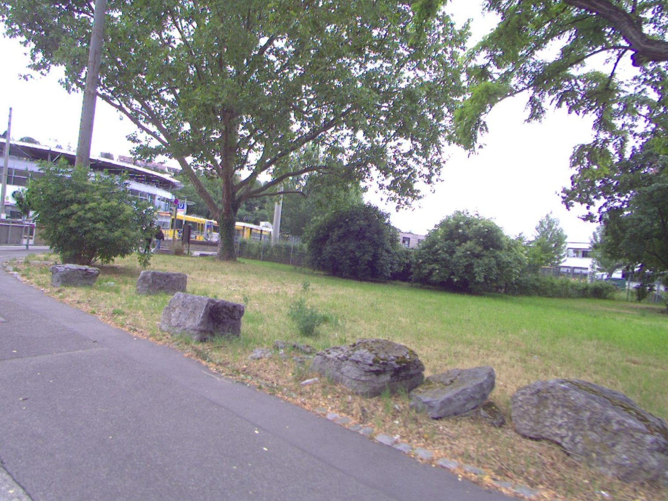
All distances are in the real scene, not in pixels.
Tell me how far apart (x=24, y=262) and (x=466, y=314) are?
12184mm

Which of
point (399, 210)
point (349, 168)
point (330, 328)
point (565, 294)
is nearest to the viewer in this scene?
point (330, 328)

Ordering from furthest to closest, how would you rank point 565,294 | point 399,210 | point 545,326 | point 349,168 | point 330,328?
1. point 565,294
2. point 399,210
3. point 349,168
4. point 545,326
5. point 330,328

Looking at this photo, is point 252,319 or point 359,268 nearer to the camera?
point 252,319

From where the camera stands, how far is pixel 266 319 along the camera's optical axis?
768 cm

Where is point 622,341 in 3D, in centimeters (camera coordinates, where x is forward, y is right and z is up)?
(929, 604, -183)

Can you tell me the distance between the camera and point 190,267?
17000 mm

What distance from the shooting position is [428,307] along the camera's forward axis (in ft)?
40.7

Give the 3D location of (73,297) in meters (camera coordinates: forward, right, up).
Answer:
(7.51, -4.61, -0.80)

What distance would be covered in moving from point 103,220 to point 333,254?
1364 centimetres

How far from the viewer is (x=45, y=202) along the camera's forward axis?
414 inches

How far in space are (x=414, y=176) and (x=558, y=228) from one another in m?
46.5

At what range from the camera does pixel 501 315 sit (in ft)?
42.0

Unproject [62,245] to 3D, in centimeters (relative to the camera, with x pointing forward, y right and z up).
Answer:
(1065, -682, 12)

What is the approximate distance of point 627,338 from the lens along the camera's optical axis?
34.0 ft

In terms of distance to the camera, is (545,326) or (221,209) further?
(221,209)

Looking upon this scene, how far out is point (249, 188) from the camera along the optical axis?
22995 millimetres

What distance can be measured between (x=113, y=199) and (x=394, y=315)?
25.9ft

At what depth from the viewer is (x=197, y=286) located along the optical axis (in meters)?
11.3

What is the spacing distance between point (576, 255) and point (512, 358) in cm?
7458

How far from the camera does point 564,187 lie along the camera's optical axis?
26.3 m

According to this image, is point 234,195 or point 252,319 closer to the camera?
point 252,319

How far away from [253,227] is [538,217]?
128 feet
